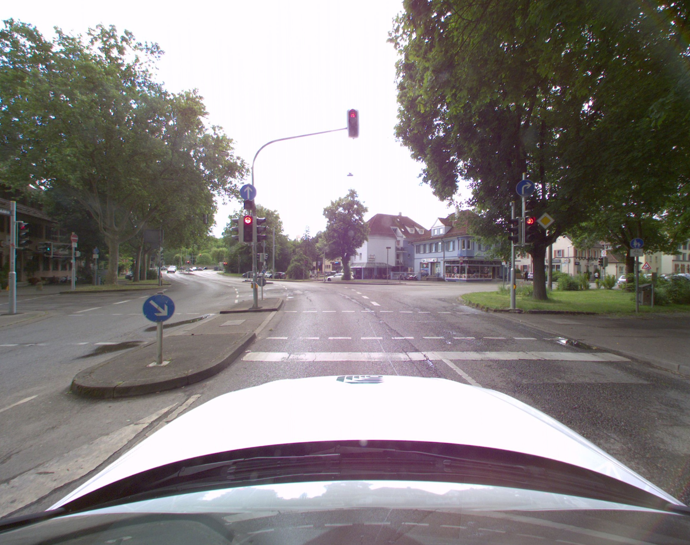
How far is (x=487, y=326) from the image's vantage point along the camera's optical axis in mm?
7675

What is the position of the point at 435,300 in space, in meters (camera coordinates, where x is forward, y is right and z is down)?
(14.71, 4.77, 1.43)

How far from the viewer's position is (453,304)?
41.7 ft

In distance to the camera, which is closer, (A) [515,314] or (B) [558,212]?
(A) [515,314]

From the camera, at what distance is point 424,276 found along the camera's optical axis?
5125 cm

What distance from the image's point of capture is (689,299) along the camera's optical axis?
1364 cm

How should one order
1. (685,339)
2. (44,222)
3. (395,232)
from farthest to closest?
(395,232)
(44,222)
(685,339)

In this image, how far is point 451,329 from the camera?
23.5 ft

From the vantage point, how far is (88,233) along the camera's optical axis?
2842cm

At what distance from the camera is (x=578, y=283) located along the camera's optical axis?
24.9 metres

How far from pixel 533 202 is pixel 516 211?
6.54 ft

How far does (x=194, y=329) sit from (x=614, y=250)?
30747mm

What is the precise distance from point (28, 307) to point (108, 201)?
12.6 m

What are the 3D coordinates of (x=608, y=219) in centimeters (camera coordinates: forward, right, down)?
(2034, 1970, -389)

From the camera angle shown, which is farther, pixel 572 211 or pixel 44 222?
pixel 44 222

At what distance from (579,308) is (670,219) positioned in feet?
58.9

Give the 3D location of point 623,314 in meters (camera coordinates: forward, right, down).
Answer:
(10.39, 10.58, 1.57)

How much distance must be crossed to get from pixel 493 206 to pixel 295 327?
11.9 m

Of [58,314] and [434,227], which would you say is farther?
[434,227]

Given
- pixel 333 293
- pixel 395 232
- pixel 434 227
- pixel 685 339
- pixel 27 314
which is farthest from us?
pixel 395 232

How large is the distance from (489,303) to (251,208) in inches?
404

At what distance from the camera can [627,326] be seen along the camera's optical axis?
7.87 m

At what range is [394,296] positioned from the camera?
16285mm
